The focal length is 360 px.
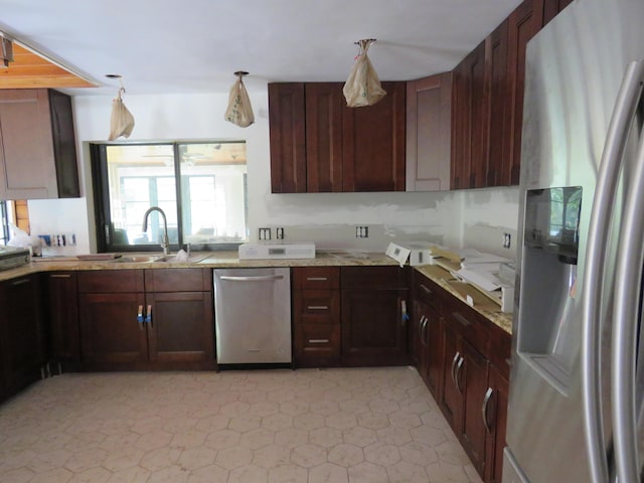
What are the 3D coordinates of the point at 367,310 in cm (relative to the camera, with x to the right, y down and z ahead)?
(35, 52, 275)

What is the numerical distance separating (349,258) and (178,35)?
5.93 ft

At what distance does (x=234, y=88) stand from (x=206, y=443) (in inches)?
90.2

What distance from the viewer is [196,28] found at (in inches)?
76.0

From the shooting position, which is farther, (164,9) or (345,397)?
(345,397)

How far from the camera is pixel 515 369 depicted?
990 mm

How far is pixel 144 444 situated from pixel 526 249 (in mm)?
2126

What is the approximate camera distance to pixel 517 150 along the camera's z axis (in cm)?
172

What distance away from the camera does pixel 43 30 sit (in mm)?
1922

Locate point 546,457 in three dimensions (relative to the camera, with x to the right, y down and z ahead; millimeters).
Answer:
(515, 494, 832)

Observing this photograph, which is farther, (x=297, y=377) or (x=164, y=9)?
(x=297, y=377)

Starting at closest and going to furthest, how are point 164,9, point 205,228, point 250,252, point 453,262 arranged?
point 164,9
point 453,262
point 250,252
point 205,228

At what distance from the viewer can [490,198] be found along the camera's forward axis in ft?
8.46

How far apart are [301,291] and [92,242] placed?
1.96 m

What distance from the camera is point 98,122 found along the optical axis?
310 centimetres

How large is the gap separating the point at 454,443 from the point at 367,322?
100 cm

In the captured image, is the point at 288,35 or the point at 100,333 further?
the point at 100,333

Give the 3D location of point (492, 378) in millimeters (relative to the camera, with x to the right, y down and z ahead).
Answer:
(691, 557, 1472)

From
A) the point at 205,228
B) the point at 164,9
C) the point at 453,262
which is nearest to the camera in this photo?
the point at 164,9

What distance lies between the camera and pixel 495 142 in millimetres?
1948

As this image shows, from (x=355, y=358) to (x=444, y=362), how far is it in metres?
0.87

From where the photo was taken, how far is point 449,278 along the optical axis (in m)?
2.12

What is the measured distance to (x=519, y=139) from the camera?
1.70 meters
